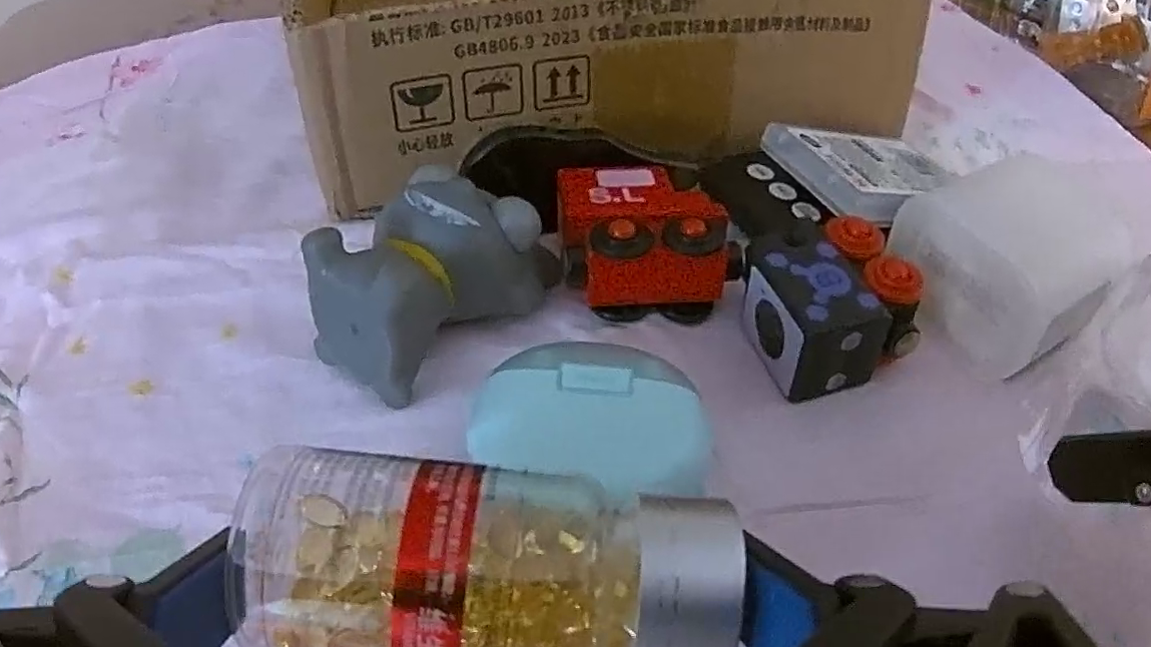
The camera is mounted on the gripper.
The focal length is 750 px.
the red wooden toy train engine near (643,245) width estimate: 4.9 cm.
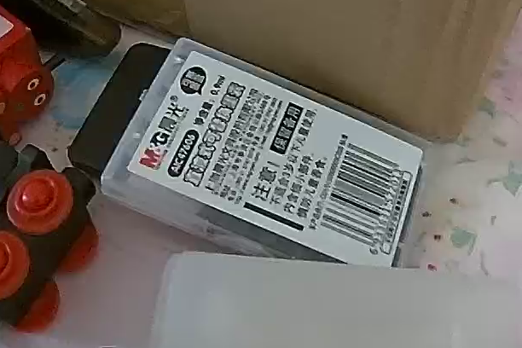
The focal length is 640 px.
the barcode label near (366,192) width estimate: 2.1 cm.
